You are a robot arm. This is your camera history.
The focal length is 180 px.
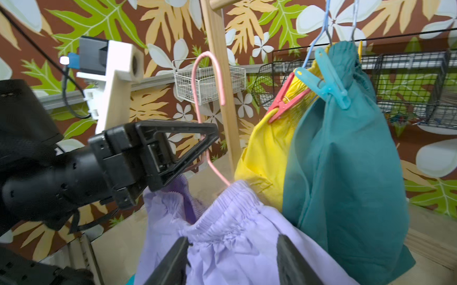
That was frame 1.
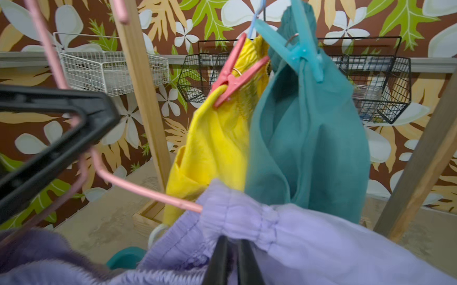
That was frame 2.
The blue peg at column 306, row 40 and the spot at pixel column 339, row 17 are 49.6 cm apart.
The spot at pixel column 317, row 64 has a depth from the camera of 11.2 cm.
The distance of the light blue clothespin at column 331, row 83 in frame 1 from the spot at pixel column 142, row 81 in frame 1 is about 60.4 cm.
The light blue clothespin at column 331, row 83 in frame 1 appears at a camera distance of 15.4 cm.
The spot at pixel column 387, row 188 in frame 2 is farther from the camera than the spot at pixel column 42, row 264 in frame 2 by 48.0 cm.
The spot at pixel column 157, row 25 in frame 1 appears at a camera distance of 63.0 cm.
